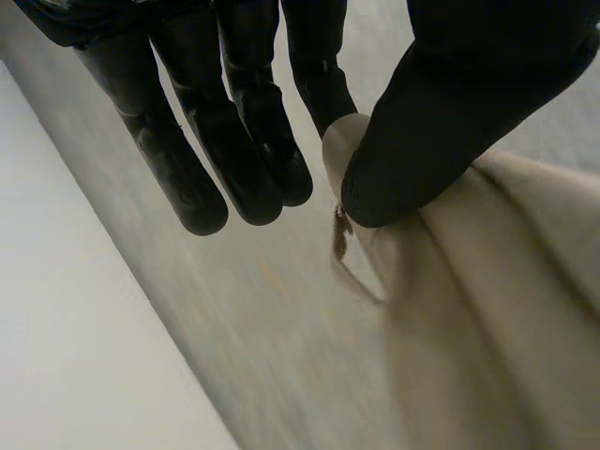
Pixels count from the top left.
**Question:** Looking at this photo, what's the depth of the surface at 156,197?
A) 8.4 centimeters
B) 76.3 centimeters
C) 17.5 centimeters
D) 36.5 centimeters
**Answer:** B)

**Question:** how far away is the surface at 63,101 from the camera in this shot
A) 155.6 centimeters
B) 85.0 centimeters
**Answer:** B)

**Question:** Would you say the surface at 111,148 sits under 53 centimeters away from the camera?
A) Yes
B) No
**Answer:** B)

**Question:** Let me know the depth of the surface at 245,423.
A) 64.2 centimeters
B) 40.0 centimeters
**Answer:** A)

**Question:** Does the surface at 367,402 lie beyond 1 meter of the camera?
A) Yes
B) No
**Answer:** B)

